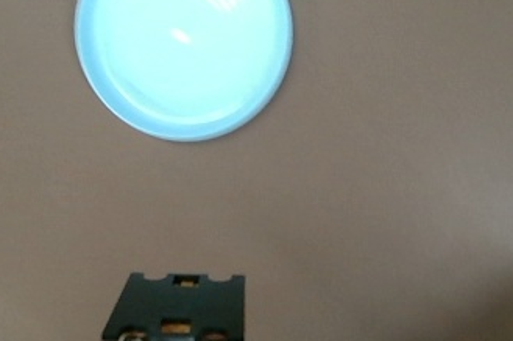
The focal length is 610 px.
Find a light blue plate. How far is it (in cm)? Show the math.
Pixel: (181, 7)
Endpoints: (75, 29), (292, 29)
Apparent size = 292 - 75 = 217 px
Actual size ≈ 19.1 cm
Distance = focal length * actual size / apparent size = 610 * 19.1 / 217 = 53.7 cm
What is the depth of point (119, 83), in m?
0.550
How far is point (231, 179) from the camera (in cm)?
56.5
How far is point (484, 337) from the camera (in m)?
0.576
